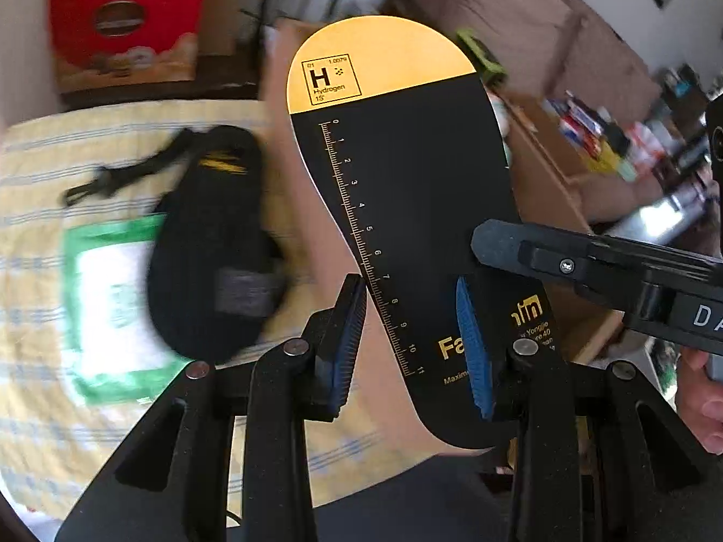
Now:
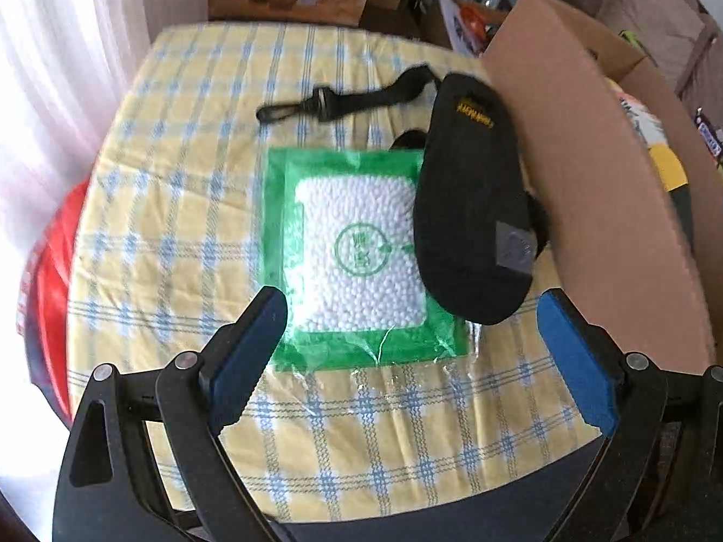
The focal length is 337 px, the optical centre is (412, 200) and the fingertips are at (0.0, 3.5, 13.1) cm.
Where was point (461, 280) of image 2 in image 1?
[183, 326]
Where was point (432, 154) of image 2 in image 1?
[166, 215]
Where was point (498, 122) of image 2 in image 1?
[250, 168]
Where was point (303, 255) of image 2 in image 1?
[82, 314]
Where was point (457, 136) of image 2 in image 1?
[199, 191]
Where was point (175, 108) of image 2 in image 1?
[16, 200]
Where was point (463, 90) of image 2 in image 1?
[217, 143]
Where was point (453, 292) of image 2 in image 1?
[179, 336]
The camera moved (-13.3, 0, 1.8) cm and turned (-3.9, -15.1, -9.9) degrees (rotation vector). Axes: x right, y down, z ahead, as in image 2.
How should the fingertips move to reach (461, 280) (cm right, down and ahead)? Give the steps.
Same point in image 1: (183, 326)
Lens distortion: too large to triangulate
Depth by eye ~ 19.1 cm
Right of the camera ~ 2.9 cm
Down from the camera ~ 4.7 cm
From the fingertips = (right, down, depth) - fingertips = (2.9, 4.7, 19.1) - (0.0, 3.5, 13.1) = (2.9, 1.2, 6.0) cm
Would the fingertips close on that exact spot? no
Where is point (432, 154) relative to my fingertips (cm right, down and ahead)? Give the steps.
Same point in image 1: (166, 215)
Lens distortion: too large to triangulate
Depth by eye ~ 21.8 cm
Right of the camera = (x - centre x) * depth / focal length = (432 - 412) * 21.8 / 337 = 1.3 cm
Down from the camera = (y - centre y) * depth / focal length = (154 - 200) * 21.8 / 337 = -3.0 cm
From the fingertips = (right, down, depth) - fingertips = (1.3, -3.0, 21.8) - (0.0, 3.5, 13.1) = (1.3, -6.5, 8.7) cm
Would the fingertips close on that exact spot? no
